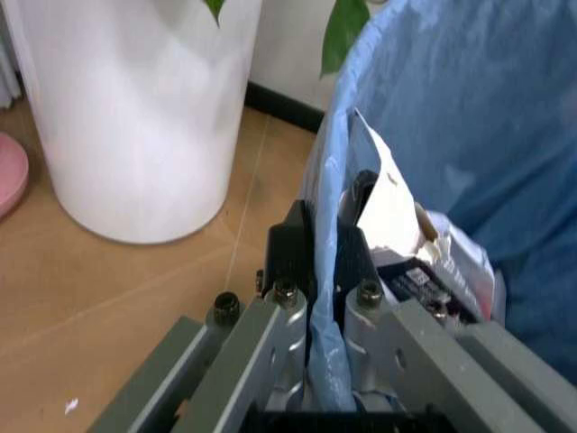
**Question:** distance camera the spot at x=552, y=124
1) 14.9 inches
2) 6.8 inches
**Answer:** 2) 6.8 inches

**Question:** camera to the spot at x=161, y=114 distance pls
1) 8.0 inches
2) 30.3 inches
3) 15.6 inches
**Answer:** 3) 15.6 inches

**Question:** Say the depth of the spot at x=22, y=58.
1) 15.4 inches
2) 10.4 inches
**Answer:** 1) 15.4 inches

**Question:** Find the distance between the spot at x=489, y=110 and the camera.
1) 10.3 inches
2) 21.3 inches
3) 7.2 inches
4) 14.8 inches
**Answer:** 3) 7.2 inches

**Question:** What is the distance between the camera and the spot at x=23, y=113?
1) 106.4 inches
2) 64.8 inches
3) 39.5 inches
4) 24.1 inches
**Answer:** 4) 24.1 inches

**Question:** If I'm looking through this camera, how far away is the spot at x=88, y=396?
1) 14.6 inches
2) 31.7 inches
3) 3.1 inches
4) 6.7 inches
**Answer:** 1) 14.6 inches

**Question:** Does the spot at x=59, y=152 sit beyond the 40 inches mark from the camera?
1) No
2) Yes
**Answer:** 1) No

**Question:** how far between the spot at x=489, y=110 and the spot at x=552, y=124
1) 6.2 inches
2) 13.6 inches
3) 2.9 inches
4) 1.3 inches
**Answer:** 4) 1.3 inches

